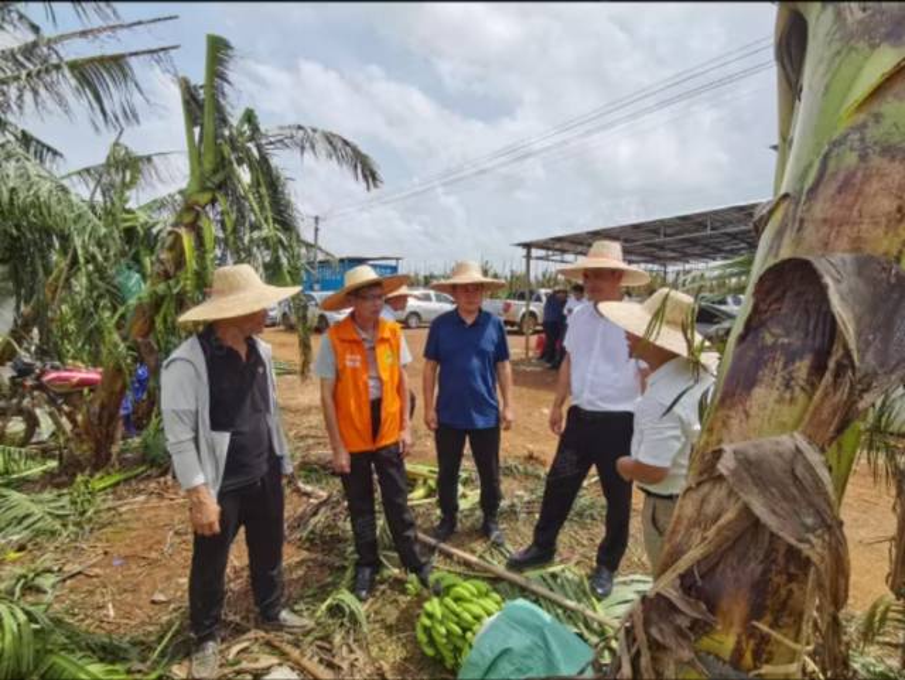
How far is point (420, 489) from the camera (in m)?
4.520
